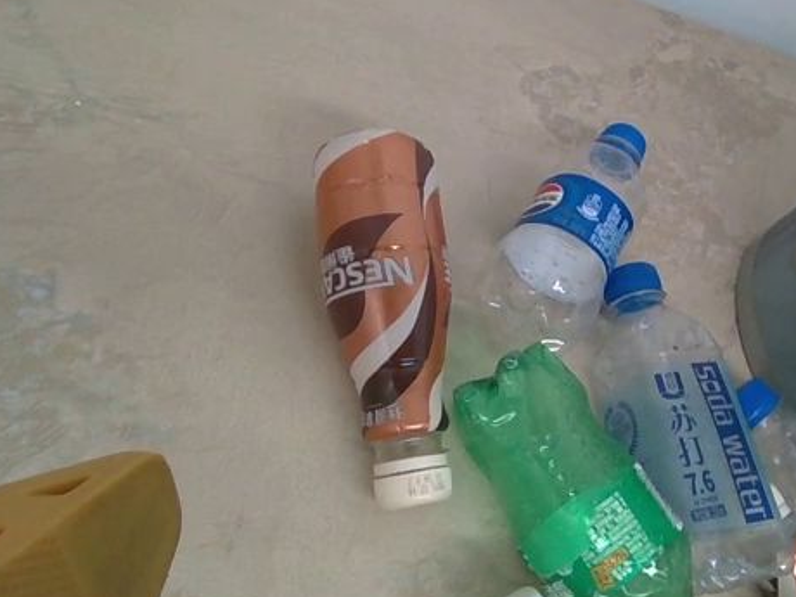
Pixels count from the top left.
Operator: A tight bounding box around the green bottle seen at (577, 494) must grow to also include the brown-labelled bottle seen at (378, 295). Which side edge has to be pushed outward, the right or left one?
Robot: Left.
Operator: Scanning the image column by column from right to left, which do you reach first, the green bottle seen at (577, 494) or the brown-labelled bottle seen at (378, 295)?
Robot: The green bottle.
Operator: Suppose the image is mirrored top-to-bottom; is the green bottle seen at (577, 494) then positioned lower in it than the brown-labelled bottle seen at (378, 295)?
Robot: No.
